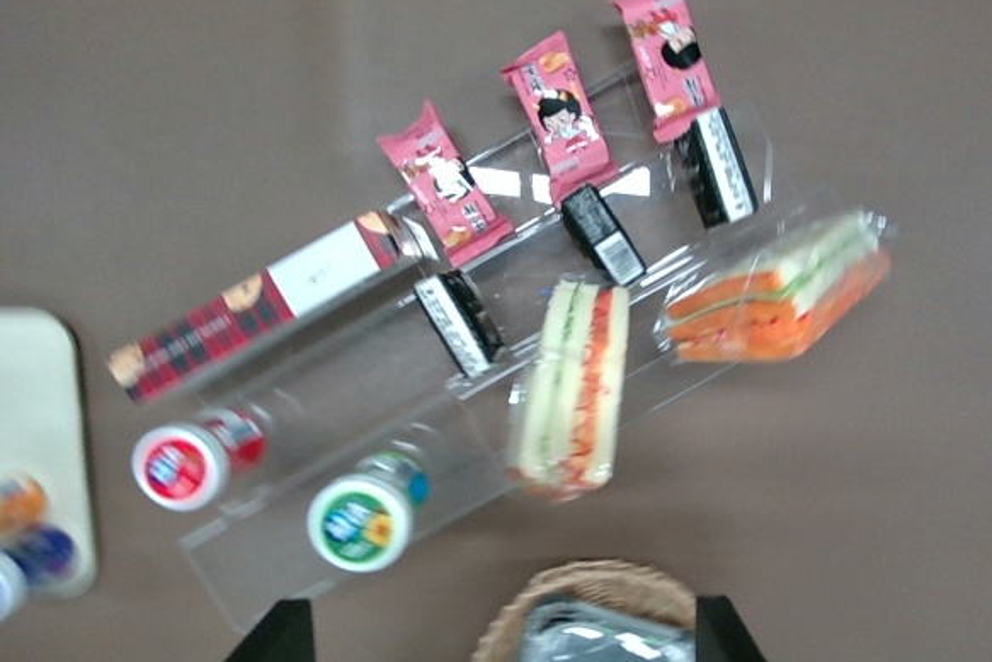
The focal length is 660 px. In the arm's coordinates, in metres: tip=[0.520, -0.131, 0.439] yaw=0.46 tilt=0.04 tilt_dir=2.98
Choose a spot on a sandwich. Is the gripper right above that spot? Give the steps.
Sandwich: at (569, 395)
Where the gripper would land: (547, 437)
Offset right in the picture ≈ 0.012 m
Offset up in the picture ≈ 0.020 m
Picture right, in the arm's axes = (cos(yaw), sin(yaw)) = (cos(0.46), sin(0.46)) = (0.896, 0.444)
Picture up, in the arm's axes = (-sin(yaw), cos(yaw)) = (-0.444, 0.896)
Move = offset right * picture right + offset up * picture up = 0.012 * (0.896, 0.444) + 0.020 * (-0.444, 0.896) = (0.002, 0.023) m
New position = tip + move = (0.520, -0.131) + (0.002, 0.023) = (0.522, -0.108) m
Distance to move = sqrt(0.002^2 + 0.023^2) = 0.023 m
Lined up (within 0.02 m)? 0.023 >= 0.02, so no
